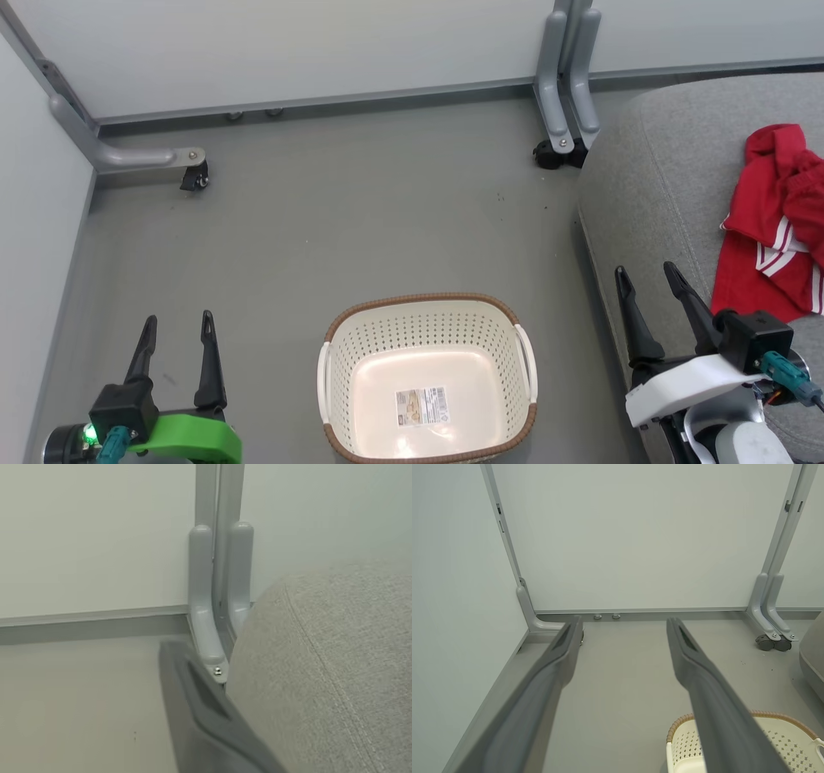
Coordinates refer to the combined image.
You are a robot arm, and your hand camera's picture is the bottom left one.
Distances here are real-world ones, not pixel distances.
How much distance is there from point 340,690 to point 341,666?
0.078 feet

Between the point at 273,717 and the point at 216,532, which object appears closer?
the point at 273,717

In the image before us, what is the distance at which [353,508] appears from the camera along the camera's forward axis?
0.887m

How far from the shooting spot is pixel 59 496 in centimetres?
77.2

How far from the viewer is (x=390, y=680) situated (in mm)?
387

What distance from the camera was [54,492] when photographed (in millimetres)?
766

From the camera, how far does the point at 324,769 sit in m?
0.366

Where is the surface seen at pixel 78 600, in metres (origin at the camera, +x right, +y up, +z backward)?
(-0.233, 0.034, -0.887)

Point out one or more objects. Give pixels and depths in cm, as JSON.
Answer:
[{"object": "seat", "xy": [340, 722], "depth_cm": 37.8}]

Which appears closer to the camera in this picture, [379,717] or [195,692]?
[195,692]

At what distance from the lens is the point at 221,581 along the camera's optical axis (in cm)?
90.4

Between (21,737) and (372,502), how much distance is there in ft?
2.238

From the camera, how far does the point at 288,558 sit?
916 millimetres

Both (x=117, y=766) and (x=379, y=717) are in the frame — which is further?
(x=117, y=766)

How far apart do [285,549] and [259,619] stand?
1.339 ft

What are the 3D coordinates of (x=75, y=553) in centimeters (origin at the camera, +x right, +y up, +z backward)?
(-22.5, 11.5, -83.4)

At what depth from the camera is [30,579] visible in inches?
33.17

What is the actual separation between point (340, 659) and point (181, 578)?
51.8 centimetres
